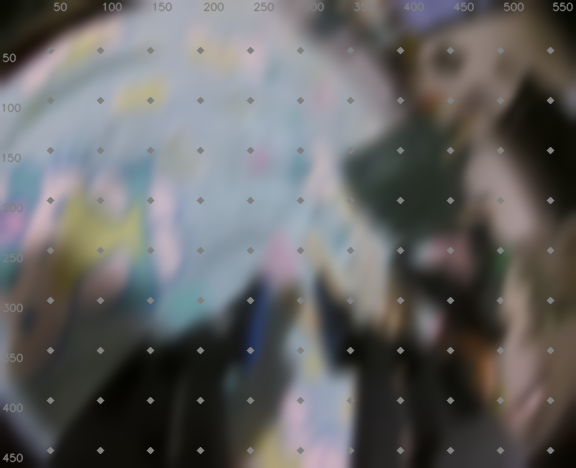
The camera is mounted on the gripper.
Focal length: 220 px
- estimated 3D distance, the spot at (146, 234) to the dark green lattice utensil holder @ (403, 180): 20.7 cm
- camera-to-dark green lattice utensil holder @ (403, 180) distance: 18.8 cm
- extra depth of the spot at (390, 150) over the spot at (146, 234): 12.1 cm
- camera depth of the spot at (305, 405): 10.4 cm
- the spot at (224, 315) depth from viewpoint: 8.1 cm
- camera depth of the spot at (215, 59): 14.1 cm
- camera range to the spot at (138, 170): 8.1 cm
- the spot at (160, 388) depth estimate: 4.5 cm
